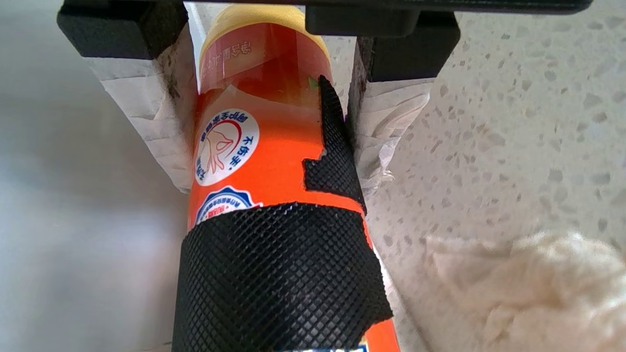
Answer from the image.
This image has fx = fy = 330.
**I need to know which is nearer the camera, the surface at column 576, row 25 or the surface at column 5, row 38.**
Comparing the surface at column 576, row 25 with the surface at column 5, row 38, the nearer to the camera is the surface at column 576, row 25.

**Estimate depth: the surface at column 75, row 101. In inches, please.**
The distance between the camera and the surface at column 75, row 101 comes out to 5.2 inches.

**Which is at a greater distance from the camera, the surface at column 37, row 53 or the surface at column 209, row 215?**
Looking at the surface at column 37, row 53 and the surface at column 209, row 215, the one further back is the surface at column 37, row 53.

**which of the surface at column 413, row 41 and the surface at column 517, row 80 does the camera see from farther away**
Out of the surface at column 413, row 41 and the surface at column 517, row 80, the one further from the camera is the surface at column 517, row 80.

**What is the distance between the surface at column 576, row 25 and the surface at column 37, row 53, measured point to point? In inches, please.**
The surface at column 576, row 25 and the surface at column 37, row 53 are 7.7 inches apart.

